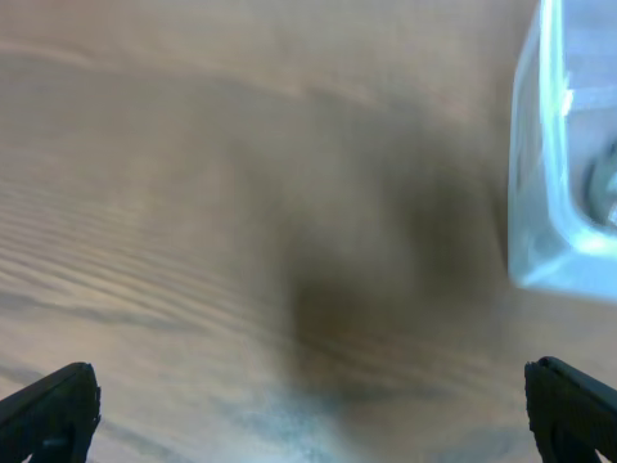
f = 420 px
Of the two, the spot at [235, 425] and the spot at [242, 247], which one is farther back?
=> The spot at [242, 247].
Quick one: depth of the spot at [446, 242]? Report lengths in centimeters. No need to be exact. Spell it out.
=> Twenty-six centimetres.
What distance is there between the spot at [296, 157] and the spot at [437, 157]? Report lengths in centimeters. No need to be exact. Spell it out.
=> Ten centimetres.
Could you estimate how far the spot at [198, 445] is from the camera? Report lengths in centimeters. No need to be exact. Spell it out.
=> Twenty-three centimetres.
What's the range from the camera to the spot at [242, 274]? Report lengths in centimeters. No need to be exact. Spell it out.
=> Twenty-six centimetres.
